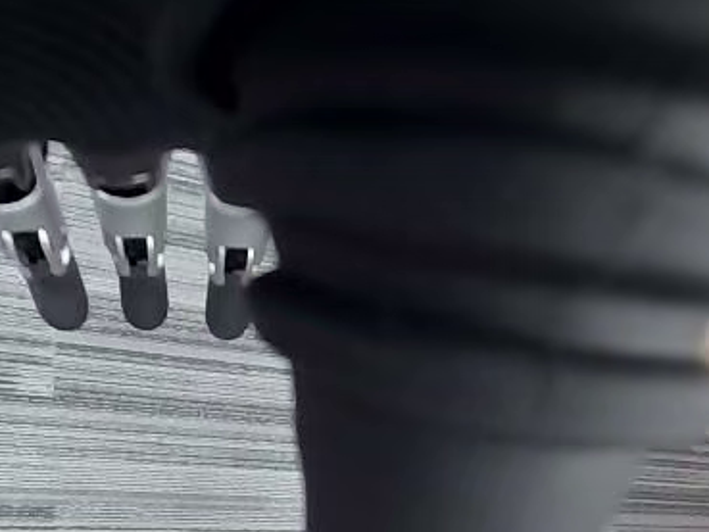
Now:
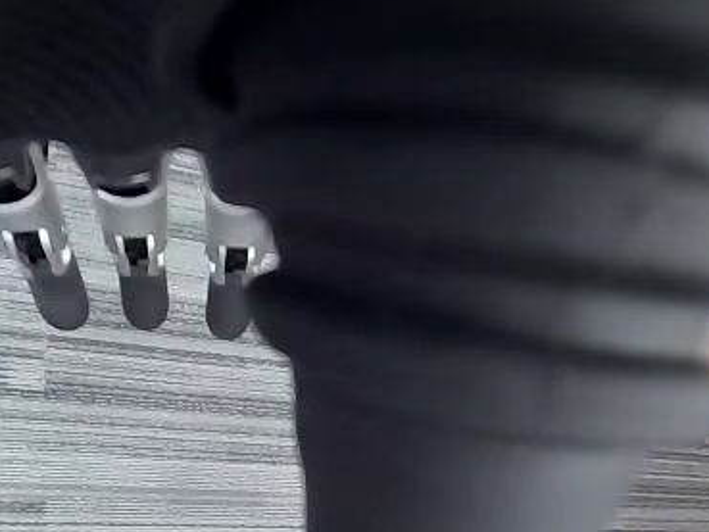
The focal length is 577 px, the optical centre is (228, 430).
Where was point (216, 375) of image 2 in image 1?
[219, 382]
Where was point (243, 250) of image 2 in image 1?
on the gripper
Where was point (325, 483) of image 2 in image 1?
on the gripper
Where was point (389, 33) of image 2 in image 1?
on the gripper
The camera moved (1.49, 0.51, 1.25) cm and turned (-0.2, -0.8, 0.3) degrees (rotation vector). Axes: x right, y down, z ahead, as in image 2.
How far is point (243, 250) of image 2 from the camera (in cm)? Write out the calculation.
In image 1: it moves with the camera, so can't triangulate
Depth by eye ≈ 14.0 cm
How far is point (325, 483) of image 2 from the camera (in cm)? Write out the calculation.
In image 1: it moves with the camera, so can't triangulate
Depth by eye ≈ 6.7 cm
